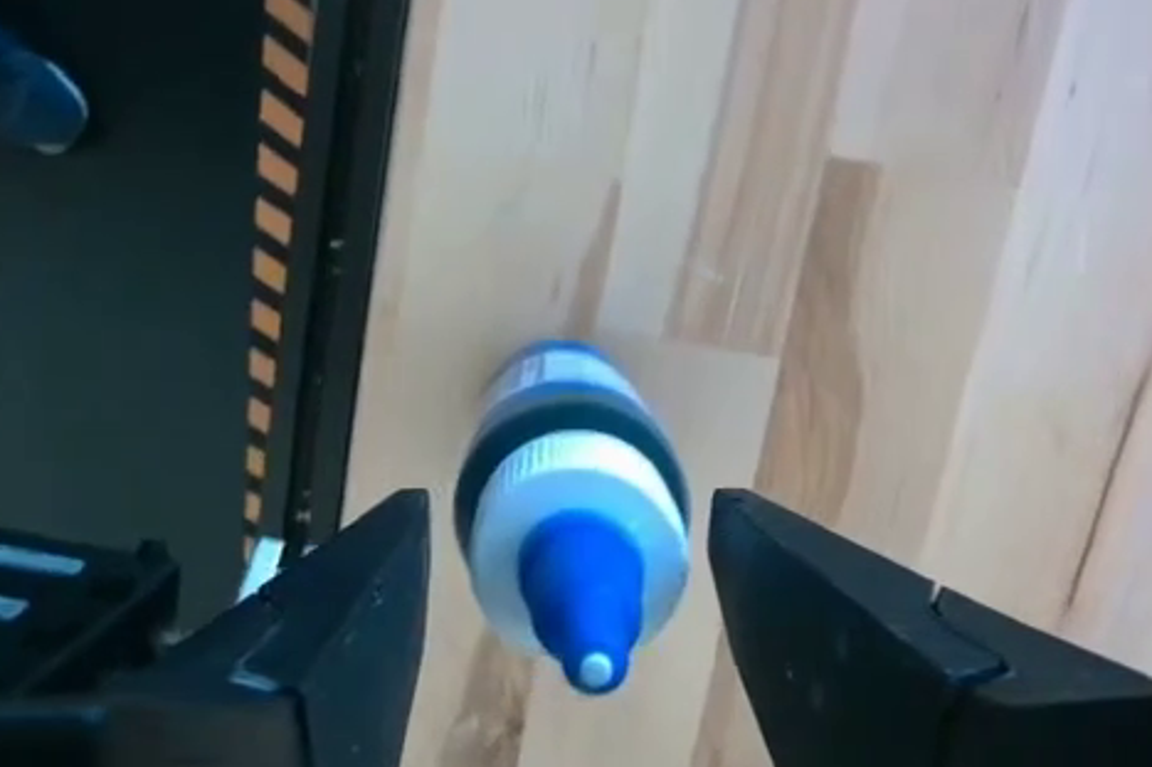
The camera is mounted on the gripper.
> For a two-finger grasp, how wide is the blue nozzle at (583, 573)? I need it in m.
0.012
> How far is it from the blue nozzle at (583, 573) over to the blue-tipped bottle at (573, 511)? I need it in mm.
10
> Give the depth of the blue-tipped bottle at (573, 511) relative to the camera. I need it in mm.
96
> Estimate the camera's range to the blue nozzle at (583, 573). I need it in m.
0.087
